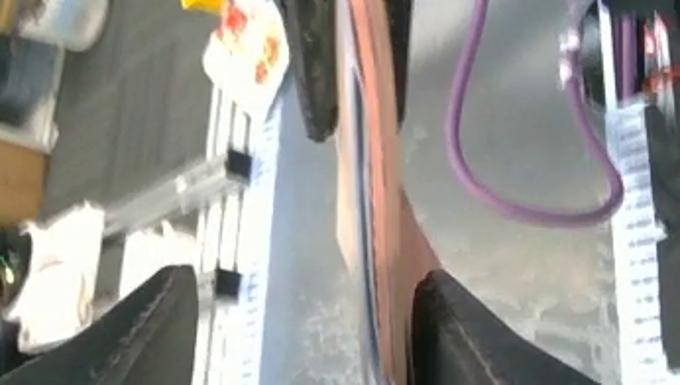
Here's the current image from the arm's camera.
**What distance separates the surface at (500, 346) from the surface at (431, 148)? A rough figure will do.**
Looks like 53 centimetres.

**With the surface at (166, 380) as zero, what's the depth of the surface at (431, 148)? A rough figure will do.**
It's 51 centimetres deeper.

**Find the depth of the surface at (637, 130). A rough figure will do.**
The depth is 50 centimetres.

**Could you work out the distance between the surface at (48, 128) and the surface at (67, 329)? A rough figure will do.**
The distance is about 306 centimetres.

**nearer the camera? the surface at (500, 346) or the surface at (48, 128)**
The surface at (500, 346).

**Tell me the distance between the camera and the surface at (67, 329). A rough figure will do.**
Looks like 93 centimetres.

**Next, the distance between the surface at (531, 73) and the surface at (166, 380). A rough figure will do.**
It's about 49 centimetres.

